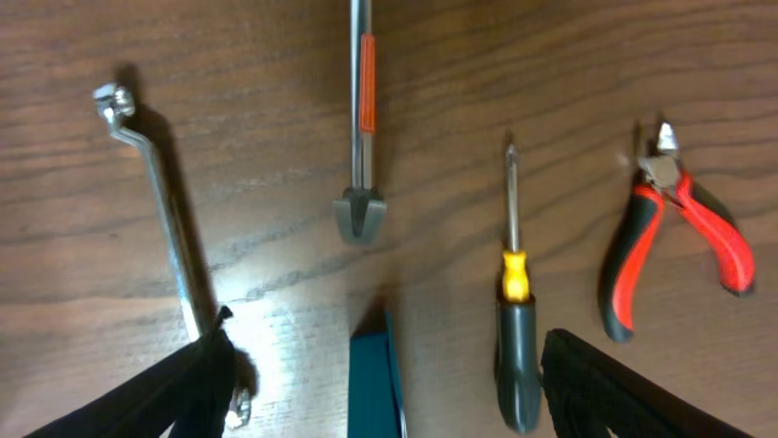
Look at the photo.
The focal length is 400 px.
With x increasing toward the image's left edge, which of the pliers located at (x=663, y=181) or the yellow-and-black screwdriver located at (x=517, y=360) has the smaller x?
A: the yellow-and-black screwdriver
B: the pliers
B: the pliers
Pushed sideways the short way to the frame's border, which border does the pliers located at (x=663, y=181) hit, left or right?
A: left
B: right
B: right
In the camera image, which side of the yellow-and-black screwdriver located at (x=517, y=360), right or left, is the one nearer the gripper?
A: left
B: right
A: left
